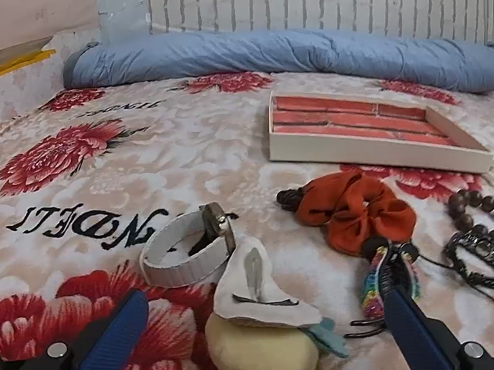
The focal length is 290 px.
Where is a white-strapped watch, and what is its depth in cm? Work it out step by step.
Location: (209, 221)
Opposite edges: (141, 270), (232, 228)
Span in the image = sqrt((232 - 141)^2 + (270 - 228)^2) = 100 px
True span ≈ 7.1 cm
Distance from the camera = focal length * true span / span in the image = 290 * 7.1 / 100 = 20.6 cm
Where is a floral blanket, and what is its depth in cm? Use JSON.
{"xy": [17, 247], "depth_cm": 21.5}
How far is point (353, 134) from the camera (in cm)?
41.2
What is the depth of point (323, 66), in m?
0.85
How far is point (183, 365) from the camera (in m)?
0.14
